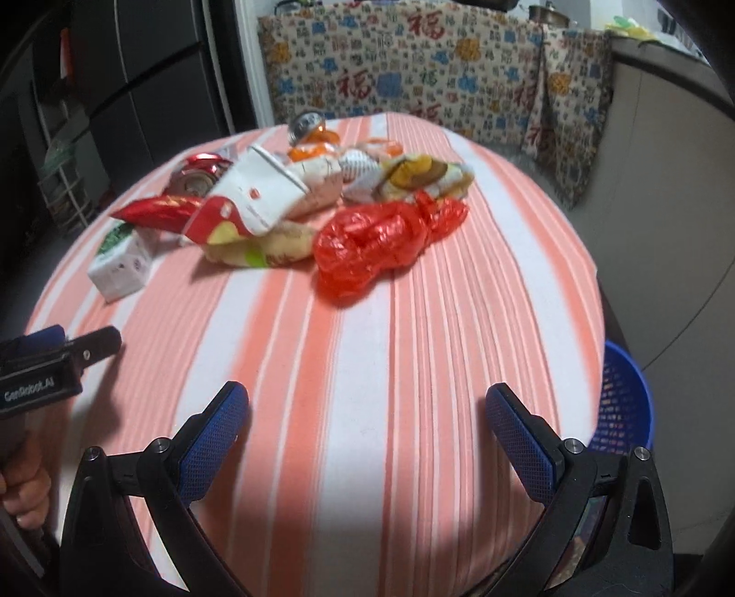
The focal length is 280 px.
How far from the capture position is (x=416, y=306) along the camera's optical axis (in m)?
0.152

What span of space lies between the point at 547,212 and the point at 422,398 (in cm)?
20.3

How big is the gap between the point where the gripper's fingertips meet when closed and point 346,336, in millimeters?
26

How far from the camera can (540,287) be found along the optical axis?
15.1cm

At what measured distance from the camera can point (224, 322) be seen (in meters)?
0.152

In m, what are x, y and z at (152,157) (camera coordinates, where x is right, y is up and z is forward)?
(-0.986, 0.677, 0.903)

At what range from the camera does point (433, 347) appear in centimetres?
13.4

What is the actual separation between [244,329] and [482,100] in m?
1.033

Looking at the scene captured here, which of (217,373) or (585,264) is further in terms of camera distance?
(585,264)

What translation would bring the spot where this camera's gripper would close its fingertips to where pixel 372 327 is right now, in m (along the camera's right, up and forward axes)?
(0.003, 0.025, 0.016)

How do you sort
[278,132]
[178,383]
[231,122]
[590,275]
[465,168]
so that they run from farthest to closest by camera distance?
[231,122], [278,132], [465,168], [590,275], [178,383]

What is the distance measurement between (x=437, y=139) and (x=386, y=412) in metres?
0.346

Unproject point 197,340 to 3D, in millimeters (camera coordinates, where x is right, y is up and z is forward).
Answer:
(-98, -21, 144)

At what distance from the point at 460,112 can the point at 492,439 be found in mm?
1028

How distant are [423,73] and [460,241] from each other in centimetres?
87.8

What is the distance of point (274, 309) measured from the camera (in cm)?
15.7

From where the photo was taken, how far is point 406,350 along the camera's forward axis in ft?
0.442

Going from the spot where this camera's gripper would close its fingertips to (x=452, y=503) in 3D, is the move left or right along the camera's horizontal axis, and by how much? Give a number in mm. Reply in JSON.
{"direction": "right", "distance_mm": 32}

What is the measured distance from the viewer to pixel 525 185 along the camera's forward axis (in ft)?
0.776

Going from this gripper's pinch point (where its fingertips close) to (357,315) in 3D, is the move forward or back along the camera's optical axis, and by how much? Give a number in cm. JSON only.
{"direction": "forward", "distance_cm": 2.1}

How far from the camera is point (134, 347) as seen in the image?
0.140 m

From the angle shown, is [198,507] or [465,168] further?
[465,168]

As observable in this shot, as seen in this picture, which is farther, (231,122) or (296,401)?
(231,122)

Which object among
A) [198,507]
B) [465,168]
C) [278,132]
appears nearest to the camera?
[198,507]

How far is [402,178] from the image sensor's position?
0.613 ft

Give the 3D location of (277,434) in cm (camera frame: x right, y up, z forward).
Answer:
(-3.8, -5.6, 10.9)

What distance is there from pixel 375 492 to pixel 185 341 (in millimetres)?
132
